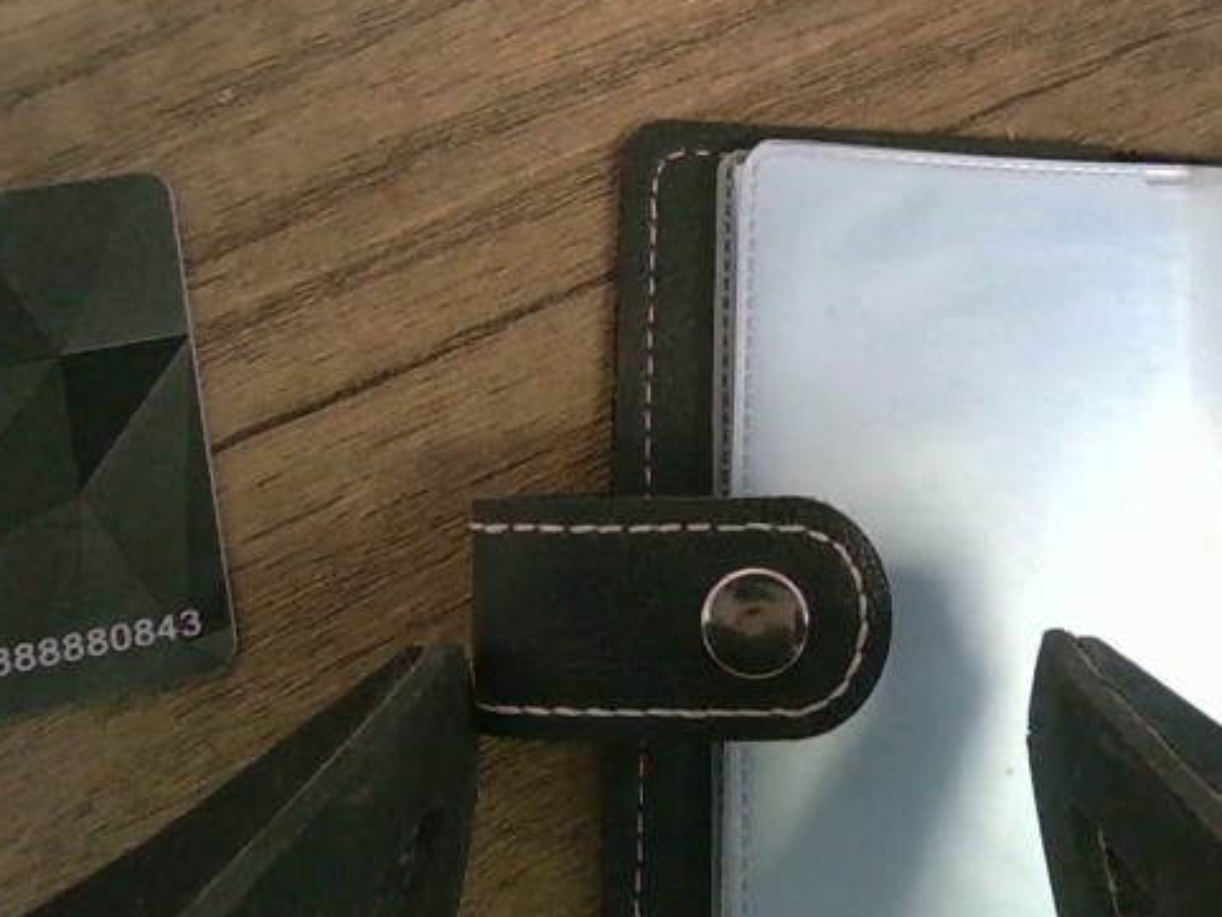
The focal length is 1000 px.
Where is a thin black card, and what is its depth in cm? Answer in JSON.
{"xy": [74, 565], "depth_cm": 10.1}
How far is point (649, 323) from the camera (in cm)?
11.1
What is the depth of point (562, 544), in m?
0.091
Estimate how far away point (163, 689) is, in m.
0.102
